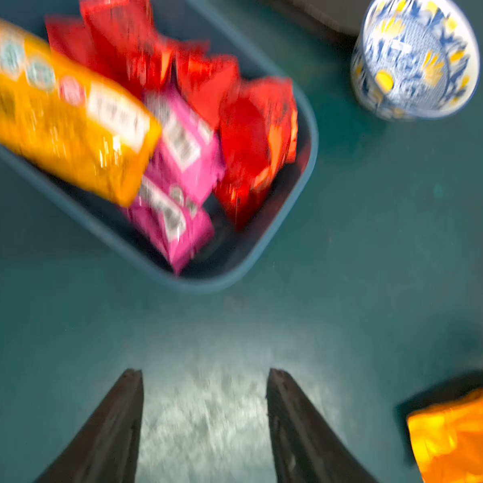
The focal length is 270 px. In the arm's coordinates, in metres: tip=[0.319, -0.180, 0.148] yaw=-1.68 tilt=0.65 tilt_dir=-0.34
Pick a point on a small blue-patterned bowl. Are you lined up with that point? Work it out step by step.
Small blue-patterned bowl: pixel (415, 52)
Going straight down, the gripper lands at: (180, 327)
Gap right in the image: about 0.230 m
Gap up in the image: about 0.246 m
Image right, in the arm's axes = (cos(yaw), sin(yaw)) = (cos(-1.68), sin(-1.68)) = (-0.109, -0.994)
Image up, in the arm's axes = (-sin(yaw), cos(yaw)) = (0.994, -0.109)
Move = gap right * image right + gap up * image up = 0.230 * (-0.109, -0.994) + 0.246 * (0.994, -0.109) = (0.219, -0.255) m
Goal = tip + move = (0.319, -0.180) + (0.219, -0.255) = (0.538, -0.435) m
Length of the move = sqrt(0.219^2 + (-0.255)^2) = 0.336 m
Lined up (within 0.02 m)? 0.336 >= 0.02, so no
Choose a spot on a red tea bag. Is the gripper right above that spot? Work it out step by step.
Red tea bag: pixel (257, 129)
Going straight down, the gripper lands at: (180, 327)
Gap right in the image: about 0.036 m
Gap up in the image: about 0.116 m
Image right, in the arm's axes = (cos(yaw), sin(yaw)) = (cos(-1.68), sin(-1.68)) = (-0.109, -0.994)
Image up, in the arm's axes = (-sin(yaw), cos(yaw)) = (0.994, -0.109)
Move = gap right * image right + gap up * image up = 0.036 * (-0.109, -0.994) + 0.116 * (0.994, -0.109) = (0.111, -0.048) m
Goal = tip + move = (0.319, -0.180) + (0.111, -0.048) = (0.430, -0.228) m
Length of the move = sqrt(0.111^2 + (-0.048)^2) = 0.121 m
Lined up (within 0.02 m)? 0.121 >= 0.02, so no
